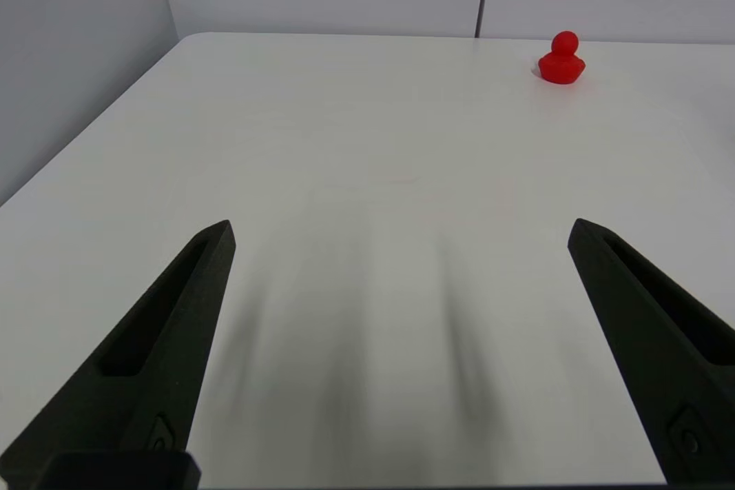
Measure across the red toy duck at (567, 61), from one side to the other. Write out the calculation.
Real span: about 3.8 cm
Edge pixels: (551, 51), (582, 71)
Span in pixels = sqrt((582 - 551)^2 + (71 - 51)^2) = 37 px
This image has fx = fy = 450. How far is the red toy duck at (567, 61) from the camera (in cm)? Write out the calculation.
Depth = focal length * real span / span in pixels = 450 * 3.8 / 37 = 46.2 cm
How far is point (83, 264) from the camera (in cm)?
25.6
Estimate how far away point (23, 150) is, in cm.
31.9
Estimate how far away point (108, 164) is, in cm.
33.8
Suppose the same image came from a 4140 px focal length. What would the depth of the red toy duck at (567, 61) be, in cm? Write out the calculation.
Depth = focal length * real span / span in pixels = 4140 * 3.8 / 37 = 425.2 cm
